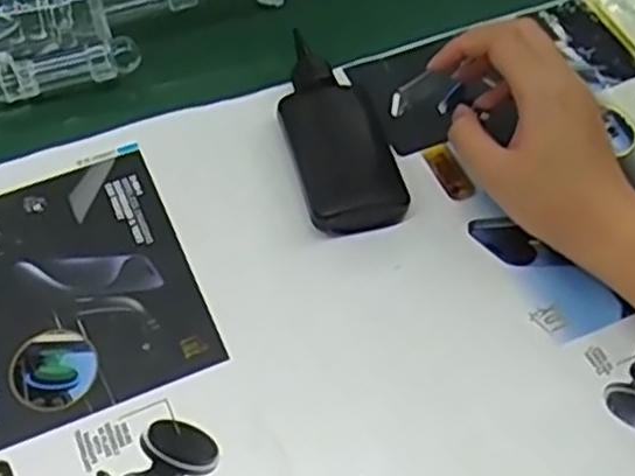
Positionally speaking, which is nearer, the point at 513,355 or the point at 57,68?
the point at 513,355

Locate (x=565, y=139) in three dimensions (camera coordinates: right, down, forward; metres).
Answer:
(0.124, -0.050, 0.412)

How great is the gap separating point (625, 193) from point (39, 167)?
1.043ft

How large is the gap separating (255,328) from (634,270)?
0.193 metres

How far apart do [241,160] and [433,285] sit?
13.0cm

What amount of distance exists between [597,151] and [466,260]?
0.088 m

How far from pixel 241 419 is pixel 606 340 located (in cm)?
19.1

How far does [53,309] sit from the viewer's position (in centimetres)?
41.6

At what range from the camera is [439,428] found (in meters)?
0.396

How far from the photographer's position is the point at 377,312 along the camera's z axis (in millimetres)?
429

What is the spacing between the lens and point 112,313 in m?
0.417

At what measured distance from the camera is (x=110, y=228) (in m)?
0.443

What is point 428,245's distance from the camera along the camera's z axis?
0.449m

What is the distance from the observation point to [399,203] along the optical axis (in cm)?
44.4

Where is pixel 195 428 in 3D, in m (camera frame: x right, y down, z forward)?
(-0.058, 0.091, 0.387)

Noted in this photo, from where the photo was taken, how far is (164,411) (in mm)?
391

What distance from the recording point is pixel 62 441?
1.248 feet

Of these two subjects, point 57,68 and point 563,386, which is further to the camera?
point 57,68

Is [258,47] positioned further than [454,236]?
Yes

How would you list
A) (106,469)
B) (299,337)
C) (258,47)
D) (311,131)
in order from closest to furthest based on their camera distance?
(106,469) → (299,337) → (311,131) → (258,47)

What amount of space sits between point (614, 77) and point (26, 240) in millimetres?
369

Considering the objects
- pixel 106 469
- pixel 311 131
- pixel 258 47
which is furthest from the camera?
pixel 258 47

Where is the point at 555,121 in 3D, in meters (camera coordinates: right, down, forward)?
(0.119, -0.058, 0.411)
